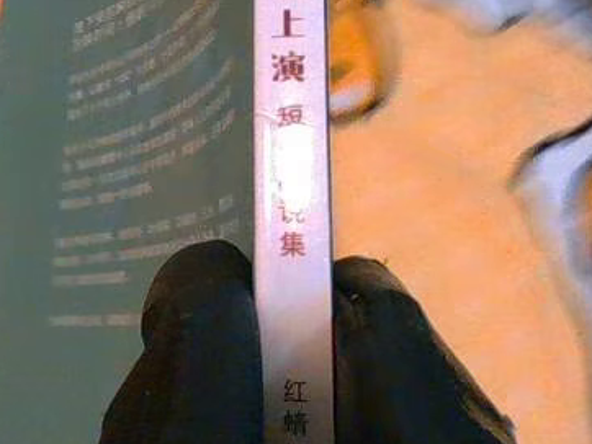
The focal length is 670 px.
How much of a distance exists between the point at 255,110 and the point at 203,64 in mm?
52

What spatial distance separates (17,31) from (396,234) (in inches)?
7.61

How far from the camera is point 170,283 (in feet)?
0.267

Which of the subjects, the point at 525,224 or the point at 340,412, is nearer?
the point at 340,412

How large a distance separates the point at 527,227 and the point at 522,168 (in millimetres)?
41

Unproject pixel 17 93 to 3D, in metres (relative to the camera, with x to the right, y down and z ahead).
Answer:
(-0.089, -0.041, 0.204)

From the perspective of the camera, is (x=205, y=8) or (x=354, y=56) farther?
(x=354, y=56)

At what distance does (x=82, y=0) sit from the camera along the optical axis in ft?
0.605

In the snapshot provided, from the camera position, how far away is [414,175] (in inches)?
13.83

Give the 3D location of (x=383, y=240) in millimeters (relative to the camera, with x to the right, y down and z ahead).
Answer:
(41, 9, 322)

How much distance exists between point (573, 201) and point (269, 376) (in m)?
0.337

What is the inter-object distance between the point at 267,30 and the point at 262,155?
17 mm

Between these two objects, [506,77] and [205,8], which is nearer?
[205,8]

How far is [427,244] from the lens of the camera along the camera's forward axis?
1.079 feet

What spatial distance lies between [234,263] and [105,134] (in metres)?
0.091

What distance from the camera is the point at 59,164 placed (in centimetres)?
17.8

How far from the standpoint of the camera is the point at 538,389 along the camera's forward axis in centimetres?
30.5

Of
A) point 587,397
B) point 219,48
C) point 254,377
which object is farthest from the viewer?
point 587,397

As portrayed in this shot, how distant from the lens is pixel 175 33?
14.3cm

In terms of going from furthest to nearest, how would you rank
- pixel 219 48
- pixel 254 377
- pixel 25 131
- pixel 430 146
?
1. pixel 430 146
2. pixel 25 131
3. pixel 219 48
4. pixel 254 377

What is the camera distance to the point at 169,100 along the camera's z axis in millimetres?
142

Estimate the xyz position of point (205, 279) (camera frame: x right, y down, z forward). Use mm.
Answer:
(-11, 7, 79)

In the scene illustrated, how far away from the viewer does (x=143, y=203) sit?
0.468 ft
